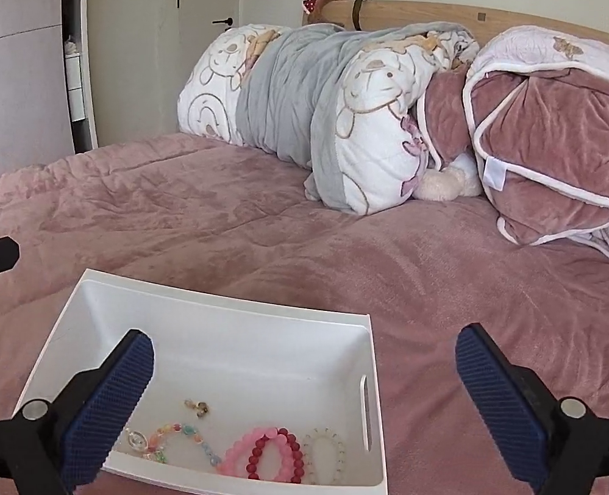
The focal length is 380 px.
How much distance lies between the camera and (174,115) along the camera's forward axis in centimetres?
278.4

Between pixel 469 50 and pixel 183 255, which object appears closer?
pixel 183 255

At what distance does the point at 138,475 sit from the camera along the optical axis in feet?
0.672

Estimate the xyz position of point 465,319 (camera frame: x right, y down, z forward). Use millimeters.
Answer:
(238, 109, 514)

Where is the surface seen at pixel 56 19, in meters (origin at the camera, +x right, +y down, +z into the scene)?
(-1.418, -1.256, 1.477)

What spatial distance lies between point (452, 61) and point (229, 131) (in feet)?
2.403

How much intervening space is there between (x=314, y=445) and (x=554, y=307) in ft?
1.503

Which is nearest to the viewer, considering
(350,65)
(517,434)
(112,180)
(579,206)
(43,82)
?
(517,434)

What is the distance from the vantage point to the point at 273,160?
3.545 feet

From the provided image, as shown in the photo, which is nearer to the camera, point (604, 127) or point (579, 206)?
point (604, 127)

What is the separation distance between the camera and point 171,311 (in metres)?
0.345

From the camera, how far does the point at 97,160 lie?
978 millimetres

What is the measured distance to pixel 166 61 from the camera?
8.439ft

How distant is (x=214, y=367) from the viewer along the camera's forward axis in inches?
15.43

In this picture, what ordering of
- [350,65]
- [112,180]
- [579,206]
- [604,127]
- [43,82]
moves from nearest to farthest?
[604,127], [579,206], [350,65], [112,180], [43,82]

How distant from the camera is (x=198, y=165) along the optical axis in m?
1.025

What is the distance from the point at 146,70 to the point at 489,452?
303.7cm

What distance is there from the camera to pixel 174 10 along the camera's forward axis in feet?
7.823

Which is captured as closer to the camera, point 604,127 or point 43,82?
point 604,127

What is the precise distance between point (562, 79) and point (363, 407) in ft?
2.420

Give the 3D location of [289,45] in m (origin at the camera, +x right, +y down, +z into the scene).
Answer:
(-0.044, -0.601, 1.004)

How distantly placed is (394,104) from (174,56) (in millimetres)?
2568

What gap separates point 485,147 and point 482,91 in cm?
12.6
